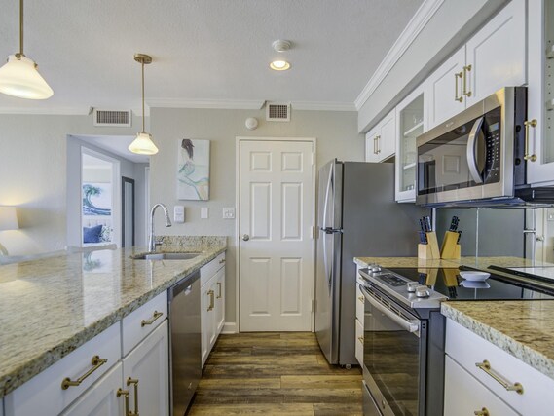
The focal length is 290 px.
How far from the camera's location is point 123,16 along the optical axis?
173 centimetres

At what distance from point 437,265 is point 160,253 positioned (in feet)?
6.99

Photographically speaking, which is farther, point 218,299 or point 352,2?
point 218,299

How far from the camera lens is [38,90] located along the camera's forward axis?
1.44 m

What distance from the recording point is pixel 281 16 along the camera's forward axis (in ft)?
5.54

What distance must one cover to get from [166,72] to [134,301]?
6.62 ft

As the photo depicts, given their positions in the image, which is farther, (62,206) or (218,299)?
(62,206)

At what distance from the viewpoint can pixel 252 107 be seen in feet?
10.1

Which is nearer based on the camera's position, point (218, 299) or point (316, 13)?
point (316, 13)

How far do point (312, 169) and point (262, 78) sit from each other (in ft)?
3.34

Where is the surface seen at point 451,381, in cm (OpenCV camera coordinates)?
(61, 60, 99)

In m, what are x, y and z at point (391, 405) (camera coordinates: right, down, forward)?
(0.51, 0.88, 1.28)

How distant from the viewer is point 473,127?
1209 mm

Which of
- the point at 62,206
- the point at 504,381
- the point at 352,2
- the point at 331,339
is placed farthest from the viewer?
the point at 62,206

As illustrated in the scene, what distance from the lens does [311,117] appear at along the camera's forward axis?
3089 mm

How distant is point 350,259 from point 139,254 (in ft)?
5.39

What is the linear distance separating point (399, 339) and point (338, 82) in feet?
6.95

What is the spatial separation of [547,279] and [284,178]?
86.6 inches

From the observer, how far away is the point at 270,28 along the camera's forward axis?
5.94ft

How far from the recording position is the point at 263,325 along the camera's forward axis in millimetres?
3028

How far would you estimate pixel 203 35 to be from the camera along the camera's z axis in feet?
6.22

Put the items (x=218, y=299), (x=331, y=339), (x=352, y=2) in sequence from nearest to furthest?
(x=352, y=2) < (x=331, y=339) < (x=218, y=299)

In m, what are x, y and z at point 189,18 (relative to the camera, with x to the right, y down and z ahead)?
(-0.51, -1.11, 1.74)
